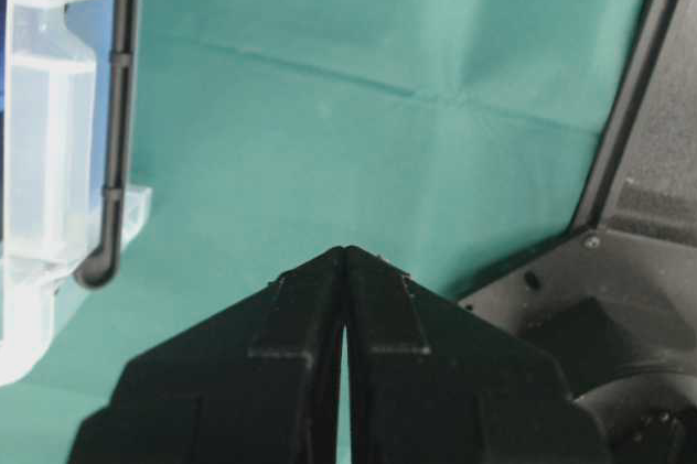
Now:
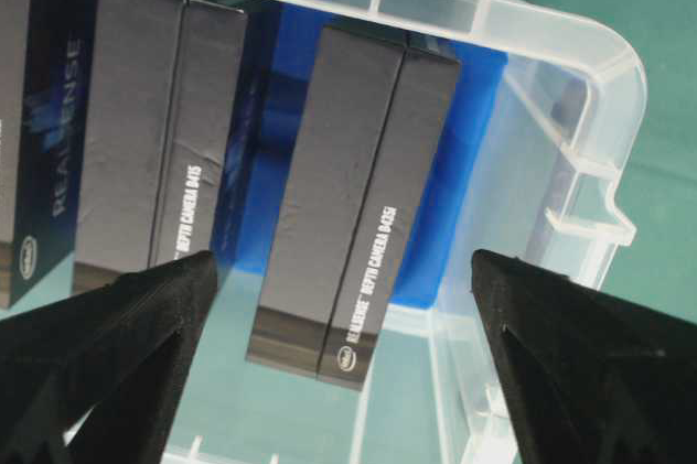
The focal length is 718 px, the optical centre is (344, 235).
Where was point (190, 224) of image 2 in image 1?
out of view
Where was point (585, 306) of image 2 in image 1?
on the gripper
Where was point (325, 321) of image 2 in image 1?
out of view
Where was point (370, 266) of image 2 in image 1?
out of view
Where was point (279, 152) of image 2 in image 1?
out of view
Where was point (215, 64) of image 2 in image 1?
out of view
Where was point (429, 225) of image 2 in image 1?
hidden
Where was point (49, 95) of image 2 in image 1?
out of view
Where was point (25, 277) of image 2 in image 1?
out of view
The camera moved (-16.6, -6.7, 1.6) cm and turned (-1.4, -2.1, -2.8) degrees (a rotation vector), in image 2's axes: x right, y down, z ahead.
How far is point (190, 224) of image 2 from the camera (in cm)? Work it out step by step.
In image 1: out of view, so can't triangulate
Depth ≈ 28.6 cm
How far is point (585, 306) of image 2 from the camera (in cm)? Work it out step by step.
In image 1: it moves with the camera, so can't triangulate
Depth ≈ 11.0 cm
